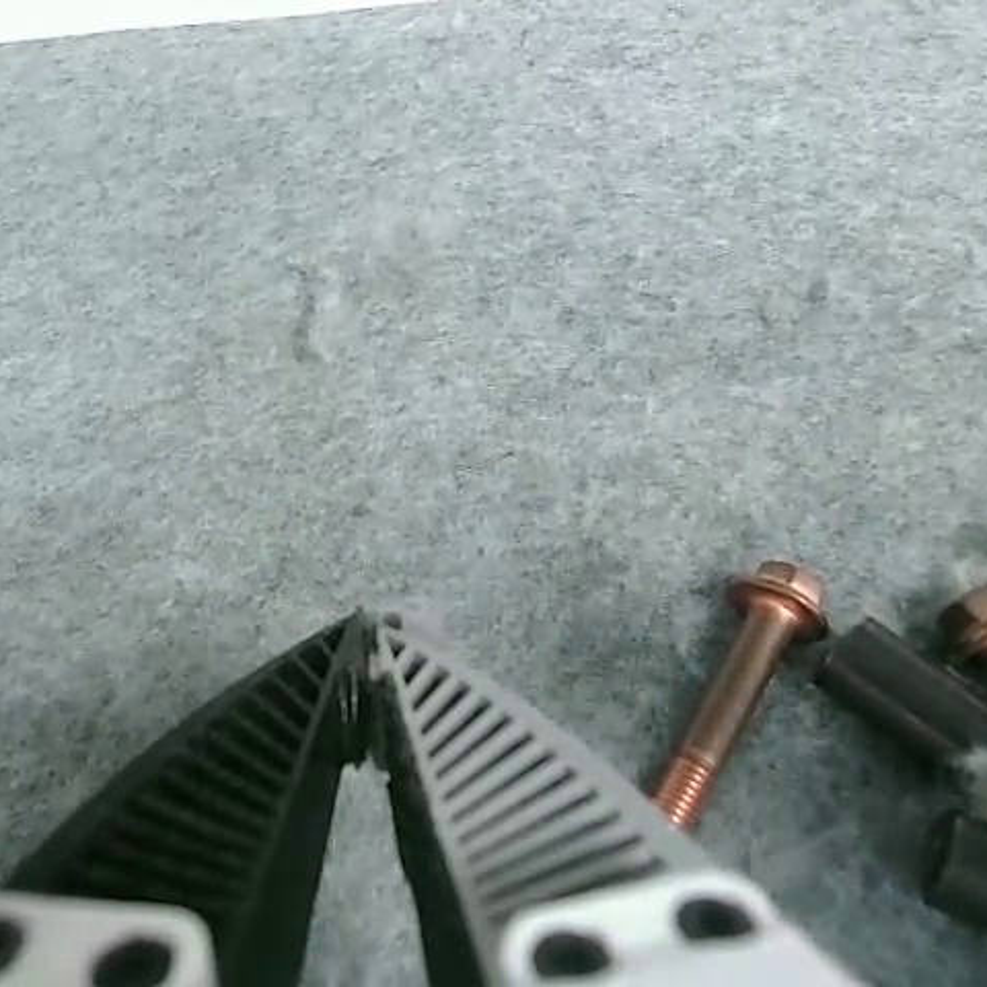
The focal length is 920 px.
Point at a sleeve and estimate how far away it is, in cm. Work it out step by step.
Location: (905, 693)
Opposite edges: (893, 736), (939, 667)
Size in pixels = sqrt((939 - 893)**2 + (736 - 667)**2) = 83 px
True size ~ 1.5 cm
Distance = focal length * true size / size in pixels = 920 * 1.5 / 83 = 16.6 cm
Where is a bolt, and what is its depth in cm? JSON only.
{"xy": [743, 687], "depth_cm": 18.1}
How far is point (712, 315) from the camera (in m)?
0.26
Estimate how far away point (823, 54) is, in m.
0.33
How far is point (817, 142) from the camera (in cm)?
30.1
